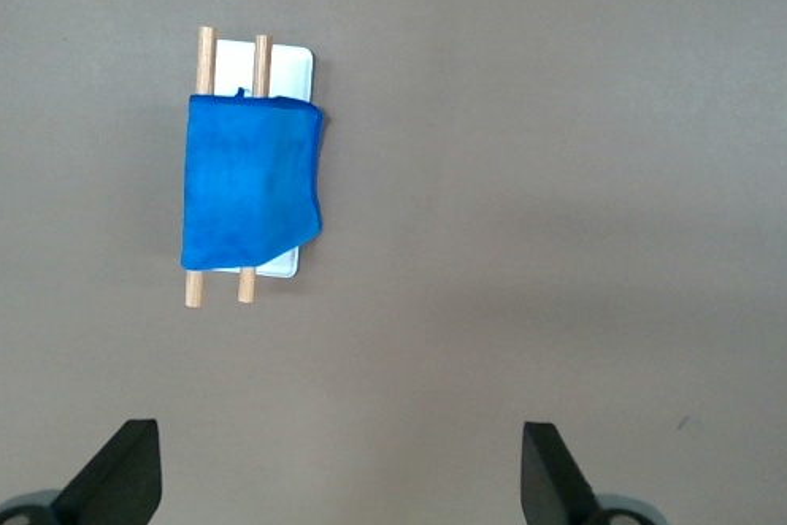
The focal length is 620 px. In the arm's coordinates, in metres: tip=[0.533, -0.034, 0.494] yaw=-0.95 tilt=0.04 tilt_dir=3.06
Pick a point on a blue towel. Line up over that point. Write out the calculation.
Blue towel: at (253, 211)
Spot straight below the gripper: (383, 228)
Gap right in the picture: about -0.113 m
Gap up in the picture: about 0.031 m
Picture right, in the arm's axes = (cos(yaw), sin(yaw)) = (cos(-0.95), sin(-0.95)) = (0.582, -0.813)
Picture up, in the arm's axes = (-sin(yaw), cos(yaw)) = (0.813, 0.582)
Move = gap right * picture right + gap up * picture up = -0.113 * (0.582, -0.813) + 0.031 * (0.813, 0.582) = (-0.041, 0.110) m
New position = tip + move = (0.533, -0.034) + (-0.041, 0.110) = (0.492, 0.076) m
Distance to move = sqrt((-0.041)^2 + 0.110^2) = 0.117 m
Lined up before moving (within 0.02 m)? 0.117 >= 0.02, so no
